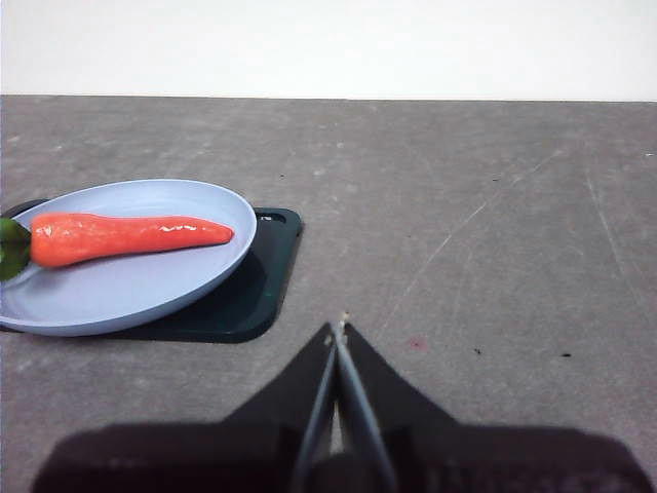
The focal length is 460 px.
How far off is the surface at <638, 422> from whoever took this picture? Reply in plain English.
The surface at <638, 422> is at a depth of 24.3 centimetres.

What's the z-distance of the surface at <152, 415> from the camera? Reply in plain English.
Seen from the camera, the surface at <152, 415> lies at a depth of 24.8 centimetres.

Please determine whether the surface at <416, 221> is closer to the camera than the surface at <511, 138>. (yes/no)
Yes

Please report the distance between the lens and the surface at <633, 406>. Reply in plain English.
The camera depth at the surface at <633, 406> is 25.1 centimetres.

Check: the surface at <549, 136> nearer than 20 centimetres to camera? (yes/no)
No

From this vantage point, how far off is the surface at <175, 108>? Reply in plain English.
From the viewpoint of this photo, the surface at <175, 108> is 69.7 centimetres away.

